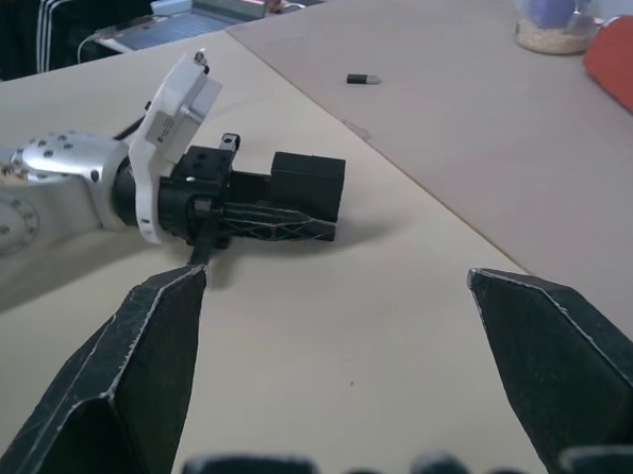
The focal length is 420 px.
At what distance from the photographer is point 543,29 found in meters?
0.49

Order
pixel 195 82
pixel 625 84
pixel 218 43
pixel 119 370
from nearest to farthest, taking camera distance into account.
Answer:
1. pixel 119 370
2. pixel 195 82
3. pixel 625 84
4. pixel 218 43

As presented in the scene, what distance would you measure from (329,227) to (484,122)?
0.21m

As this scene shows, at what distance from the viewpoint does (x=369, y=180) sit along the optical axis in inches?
12.99

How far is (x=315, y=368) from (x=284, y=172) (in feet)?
0.38

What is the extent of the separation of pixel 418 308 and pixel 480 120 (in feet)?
0.75

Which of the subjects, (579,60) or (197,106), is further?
(579,60)

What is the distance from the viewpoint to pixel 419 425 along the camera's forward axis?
7.49 inches

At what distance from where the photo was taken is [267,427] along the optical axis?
196 millimetres

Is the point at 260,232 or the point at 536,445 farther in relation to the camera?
the point at 260,232

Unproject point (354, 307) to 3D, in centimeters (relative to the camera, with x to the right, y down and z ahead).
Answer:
(2.2, 4.1, 24.5)

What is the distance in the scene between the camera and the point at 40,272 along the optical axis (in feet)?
0.89

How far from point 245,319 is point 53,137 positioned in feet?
0.53

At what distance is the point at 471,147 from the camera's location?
359 mm

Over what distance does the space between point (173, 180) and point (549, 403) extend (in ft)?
0.73

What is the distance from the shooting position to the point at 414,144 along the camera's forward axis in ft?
1.19

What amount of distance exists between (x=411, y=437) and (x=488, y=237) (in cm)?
15.1

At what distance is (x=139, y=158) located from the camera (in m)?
0.23

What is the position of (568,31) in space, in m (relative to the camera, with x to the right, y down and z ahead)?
(0.295, -0.241, 0.490)

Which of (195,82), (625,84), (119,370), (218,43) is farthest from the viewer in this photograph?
(218,43)

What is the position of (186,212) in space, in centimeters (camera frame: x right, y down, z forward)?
(-7.7, -1.5, 24.8)

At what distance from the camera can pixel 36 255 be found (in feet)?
0.92

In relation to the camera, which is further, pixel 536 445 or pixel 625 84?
pixel 625 84
